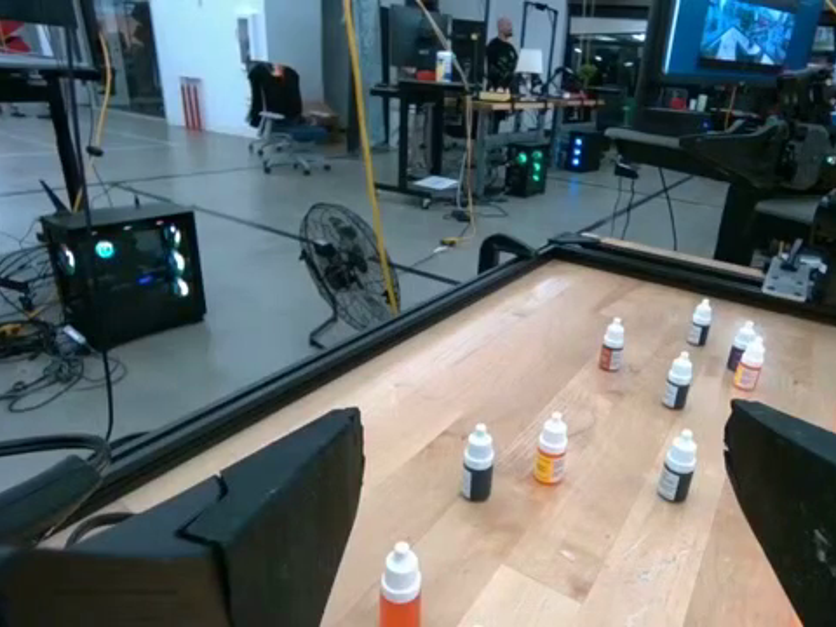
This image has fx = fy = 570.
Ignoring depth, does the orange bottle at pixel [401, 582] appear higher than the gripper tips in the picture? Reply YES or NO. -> NO
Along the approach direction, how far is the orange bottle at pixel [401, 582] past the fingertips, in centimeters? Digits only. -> 10.0
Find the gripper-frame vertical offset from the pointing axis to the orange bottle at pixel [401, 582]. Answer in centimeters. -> down 14.2
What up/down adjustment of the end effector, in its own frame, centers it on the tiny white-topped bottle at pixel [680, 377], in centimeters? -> down 14.5
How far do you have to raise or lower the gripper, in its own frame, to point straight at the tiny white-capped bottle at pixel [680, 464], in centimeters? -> down 15.1
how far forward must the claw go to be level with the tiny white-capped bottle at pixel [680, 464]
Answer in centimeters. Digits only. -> 20.6
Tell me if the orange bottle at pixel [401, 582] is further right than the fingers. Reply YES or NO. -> NO
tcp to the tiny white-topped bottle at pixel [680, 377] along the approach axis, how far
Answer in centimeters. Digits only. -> 31.9
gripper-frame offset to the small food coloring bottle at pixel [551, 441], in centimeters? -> right 2.9 / down 14.1 / forward 21.6
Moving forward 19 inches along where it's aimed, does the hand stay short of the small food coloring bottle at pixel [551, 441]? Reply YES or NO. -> NO
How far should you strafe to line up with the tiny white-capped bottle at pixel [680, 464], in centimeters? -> right 11.0
